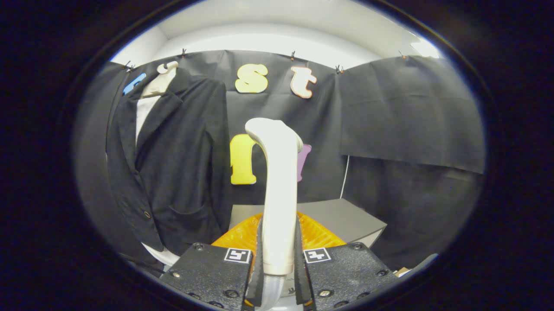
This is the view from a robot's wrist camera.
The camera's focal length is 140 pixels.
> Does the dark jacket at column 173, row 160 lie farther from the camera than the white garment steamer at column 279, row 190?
Yes.
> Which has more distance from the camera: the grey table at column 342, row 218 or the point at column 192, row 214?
grey table at column 342, row 218
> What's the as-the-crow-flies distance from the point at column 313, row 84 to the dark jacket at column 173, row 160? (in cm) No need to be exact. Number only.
92
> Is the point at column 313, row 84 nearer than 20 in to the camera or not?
No.
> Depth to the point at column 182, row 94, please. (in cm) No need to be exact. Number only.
24
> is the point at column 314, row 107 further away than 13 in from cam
Yes.
